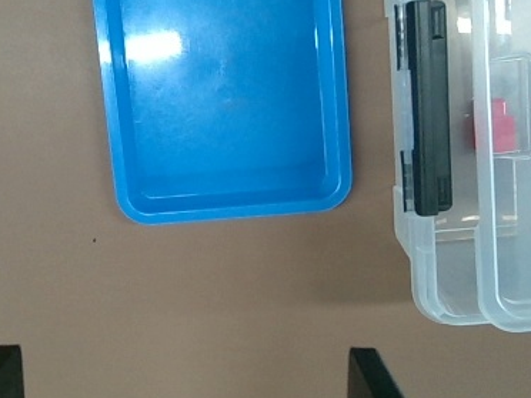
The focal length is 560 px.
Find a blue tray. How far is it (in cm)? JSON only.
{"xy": [220, 9], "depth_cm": 61.6}
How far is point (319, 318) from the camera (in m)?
0.669
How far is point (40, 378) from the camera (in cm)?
69.4
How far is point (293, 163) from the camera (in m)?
0.639
